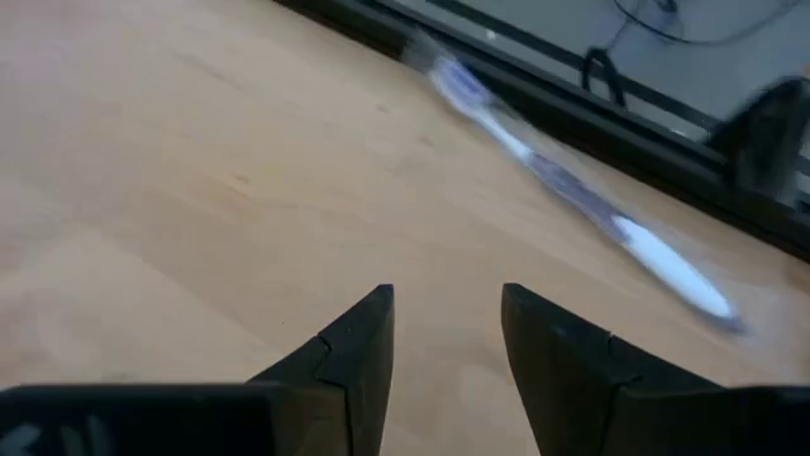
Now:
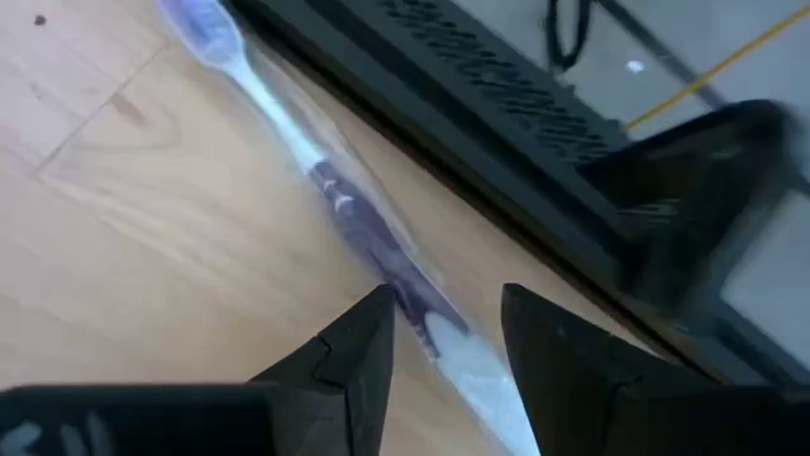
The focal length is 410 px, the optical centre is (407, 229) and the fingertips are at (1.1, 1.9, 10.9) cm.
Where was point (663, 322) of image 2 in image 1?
[771, 202]
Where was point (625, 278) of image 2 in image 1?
[728, 183]
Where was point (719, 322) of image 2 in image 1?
[804, 205]
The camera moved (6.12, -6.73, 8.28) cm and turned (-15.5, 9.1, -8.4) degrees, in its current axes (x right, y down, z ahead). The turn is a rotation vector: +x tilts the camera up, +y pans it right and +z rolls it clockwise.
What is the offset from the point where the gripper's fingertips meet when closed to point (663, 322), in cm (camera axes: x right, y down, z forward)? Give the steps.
Same point in image 1: (771, 202)
Lens distortion: small
Corrected for the turn = (771, 202) rotated by (15.5, -9.1, 8.4) degrees = (686, 142)
Disparity in y = 142 − 322 = -180 px
Pixels from centre = 142 − 229 = -87 px
Depth = (focal length × move down − pixels from centre × move ahead) ÷ disparity = (410 × (-6.73) − (-87) × 8.28) ÷ (-180) = (-2759.3 − (-720.36)) ÷ (-180) = -2038.94 ÷ (-180) = 11.3 cm
Right of the camera = (x − centre x) × depth ÷ focal length = (663 − 407) × 11.3 ÷ 410 = 7.1 cm
Down from the camera = (y − centre y) × depth ÷ focal length = (322 − 229) × 11.3 ÷ 410 = 2.6 cm
Offset = (right, down, depth) − fingertips = (7.1, 2.6, 11.3) − (1.1, 1.9, 10.9) = (6.0, 0.7, 0.4) cm
Between the fingers? no
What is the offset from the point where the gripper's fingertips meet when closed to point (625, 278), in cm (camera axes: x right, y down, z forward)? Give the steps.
Same point in image 1: (728, 183)
Lens distortion: small
Corrected for the turn = (728, 183) rotated by (15.5, -9.1, 8.4) degrees = (657, 118)
Disparity in y = 118 − 278 = -160 px
Pixels from centre = 118 − 229 = -111 px
Depth = (focal length × move down − pixels from centre × move ahead) ÷ disparity = (410 × (-6.73) − (-111) × 8.28) ÷ (-160) = (-2759.3 − (-919.08)) ÷ (-160) = -1840.22 ÷ (-160) = 11.5 cm
Right of the camera = (x − centre x) × depth ÷ focal length = (625 − 407) × 11.5 ÷ 410 = 6.1 cm
Down from the camera = (y − centre y) × depth ÷ focal length = (278 − 229) × 11.5 ÷ 410 = 1.4 cm
Offset = (right, down, depth) − fingertips = (6.1, 1.4, 11.5) − (1.1, 1.9, 10.9) = (5.0, -0.5, 0.6) cm
Between the fingers? no
